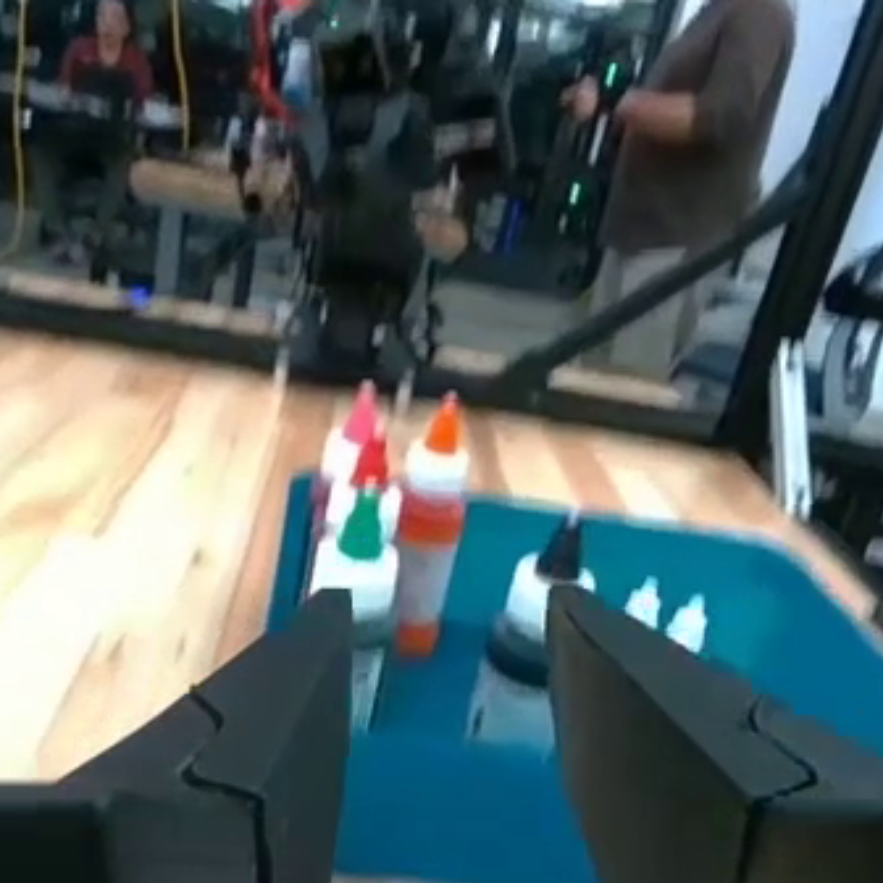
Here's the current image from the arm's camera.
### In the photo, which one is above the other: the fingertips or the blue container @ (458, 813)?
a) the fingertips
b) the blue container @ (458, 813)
a) the fingertips

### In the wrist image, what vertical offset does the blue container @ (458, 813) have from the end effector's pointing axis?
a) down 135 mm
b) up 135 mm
a) down 135 mm

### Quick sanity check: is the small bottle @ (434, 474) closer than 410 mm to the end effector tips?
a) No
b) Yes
b) Yes

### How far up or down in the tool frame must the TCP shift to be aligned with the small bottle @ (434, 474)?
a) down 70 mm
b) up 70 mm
a) down 70 mm

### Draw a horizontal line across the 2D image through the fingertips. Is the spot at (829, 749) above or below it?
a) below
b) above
a) below

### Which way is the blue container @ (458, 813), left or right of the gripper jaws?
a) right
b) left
a) right

